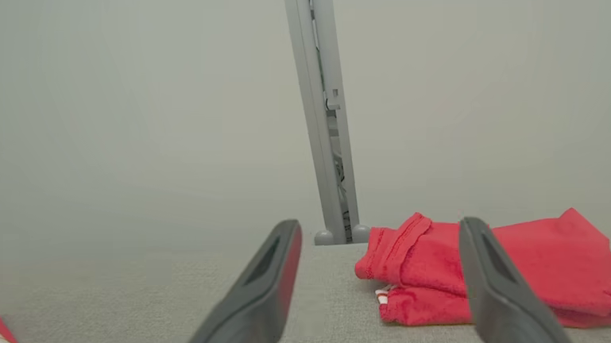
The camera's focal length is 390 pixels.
Operator: Along the viewing direction, how far away is point (75, 172)? Use m. Leave out the unit.
Robot: 0.82
Operator: Along the viewing direction, how far away is point (177, 218)? Use m. Leave out the unit.
Robot: 0.81
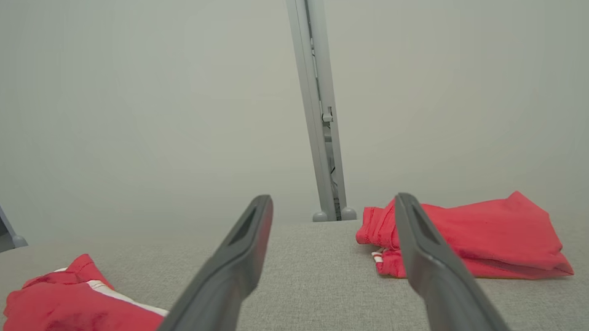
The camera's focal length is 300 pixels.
Operator: Along the viewing direction, how far away is the garment @ (77, 311)? Use m. Leave out the unit.
Robot: 0.25
Operator: Along the viewing direction, how far away is point (125, 284)? Use m. Leave out the unit.
Robot: 0.39
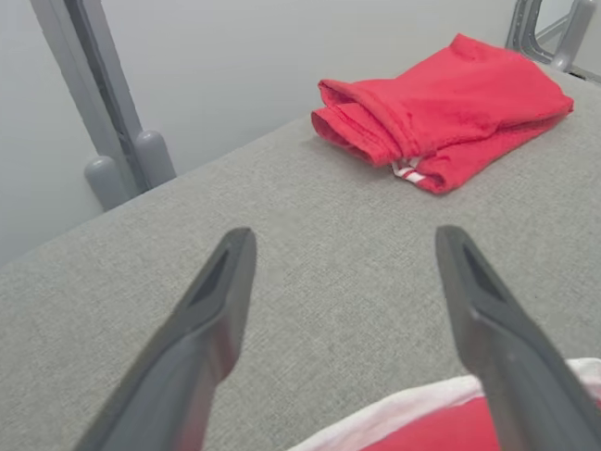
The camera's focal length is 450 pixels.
Operator: Along the viewing direction, how far away is point (473, 442)? Use m. Leave out the unit.
Robot: 0.18
Operator: Along the viewing direction, how far away is point (314, 413)? Use m. Leave out the unit.
Robot: 0.23
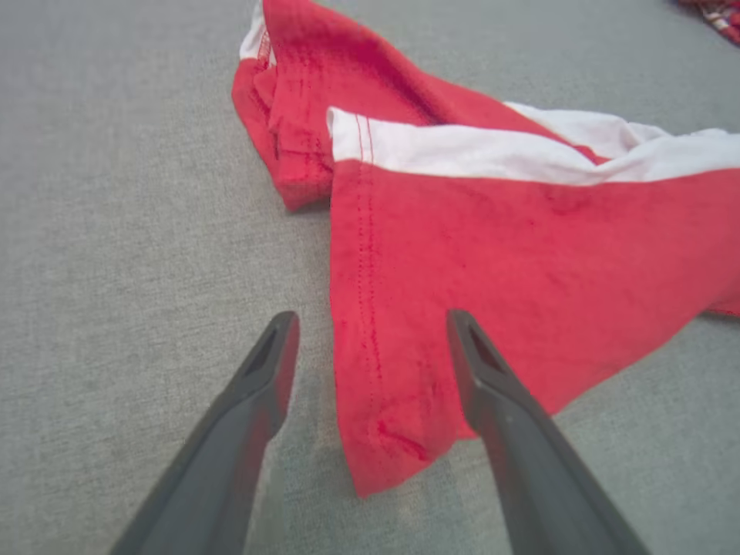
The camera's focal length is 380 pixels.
Operator: Along the viewing direction, how far away is the garment @ (544, 255)? Use m. Leave out the unit.
Robot: 0.16
Operator: Along the viewing direction, how far away is point (173, 282)? Use m. Leave out the unit.
Robot: 0.16
